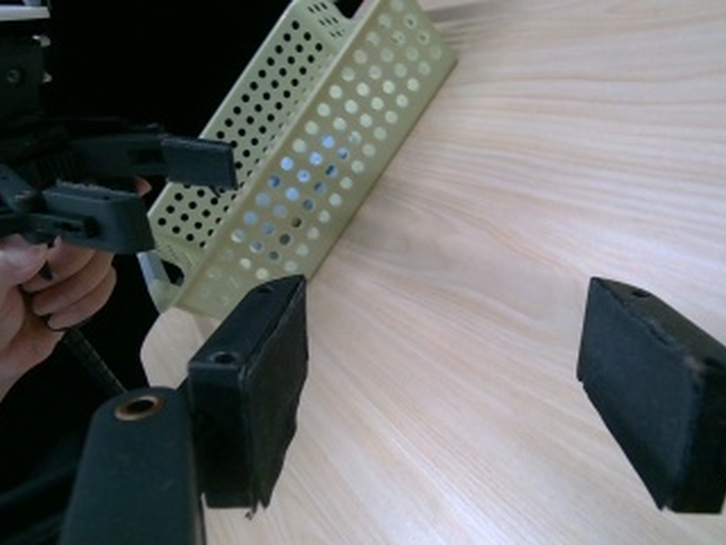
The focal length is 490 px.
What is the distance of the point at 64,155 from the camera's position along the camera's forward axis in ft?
0.844

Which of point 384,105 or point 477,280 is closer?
point 477,280

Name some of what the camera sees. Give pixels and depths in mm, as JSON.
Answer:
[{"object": "basket", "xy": [311, 146], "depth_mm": 349}]

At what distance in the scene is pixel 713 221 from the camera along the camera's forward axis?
185mm

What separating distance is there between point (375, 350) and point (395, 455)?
0.067 metres

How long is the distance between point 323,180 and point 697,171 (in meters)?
0.237

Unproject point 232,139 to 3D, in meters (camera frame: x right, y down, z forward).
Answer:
(-0.133, -0.136, 0.515)

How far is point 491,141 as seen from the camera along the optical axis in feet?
1.012

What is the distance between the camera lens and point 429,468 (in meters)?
0.231

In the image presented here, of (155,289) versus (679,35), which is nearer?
(679,35)

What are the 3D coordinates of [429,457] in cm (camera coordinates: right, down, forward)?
(3.2, 8.8, 23.4)

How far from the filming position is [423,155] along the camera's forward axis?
358 millimetres

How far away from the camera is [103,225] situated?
19.5 cm

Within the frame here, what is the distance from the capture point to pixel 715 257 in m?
0.178

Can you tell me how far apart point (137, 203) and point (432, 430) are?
165 millimetres

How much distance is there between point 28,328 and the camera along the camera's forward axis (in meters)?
0.282

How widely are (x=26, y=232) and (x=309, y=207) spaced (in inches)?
7.50

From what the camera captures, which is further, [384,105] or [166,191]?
[166,191]
